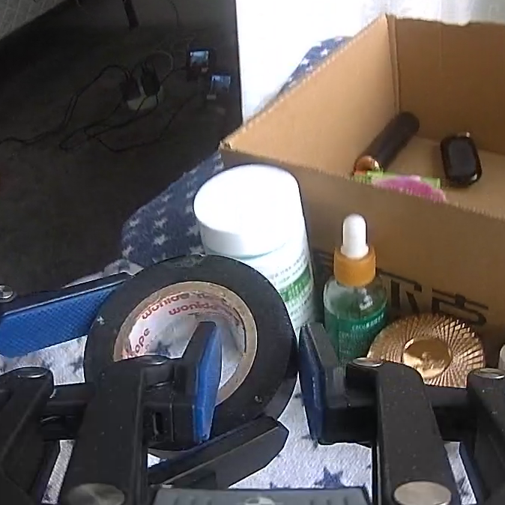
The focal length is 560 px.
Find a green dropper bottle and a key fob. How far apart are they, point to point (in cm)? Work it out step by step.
Green dropper bottle: at (355, 291), depth ≈ 27.3 cm
Key fob: at (461, 159), depth ≈ 41.8 cm
Gap in the image plane ≈ 13.4 cm
Depth gap = 41.8 - 27.3 = 14.5 cm
Straight-line distance = √(gap in the image plane² + depth gap²) = √(13.4² + 14.5²) = 19.7 cm
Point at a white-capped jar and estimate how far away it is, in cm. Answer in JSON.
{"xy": [256, 231], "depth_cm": 25.4}
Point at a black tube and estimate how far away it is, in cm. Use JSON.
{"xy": [388, 140], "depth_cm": 44.7}
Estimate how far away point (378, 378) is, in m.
0.09
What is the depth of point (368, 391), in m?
0.10
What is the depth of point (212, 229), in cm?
25.9
